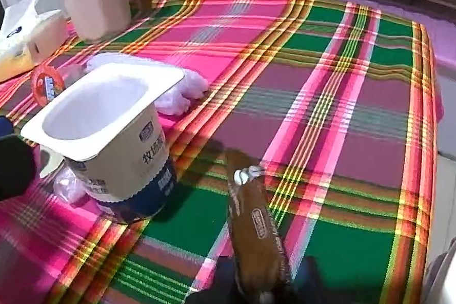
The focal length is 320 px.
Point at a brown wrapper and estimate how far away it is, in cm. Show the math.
Location: (263, 270)
Opposite edges: (231, 238), (277, 230)
Span in pixels = √((277 - 231)² + (238 - 230)²) = 47 px
Real span ≈ 1.8 cm
Distance = focal length × real span / span in pixels = 320 × 1.8 / 47 = 12.3 cm
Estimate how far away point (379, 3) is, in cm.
84.8
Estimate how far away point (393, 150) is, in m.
0.17
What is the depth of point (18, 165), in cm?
7.4
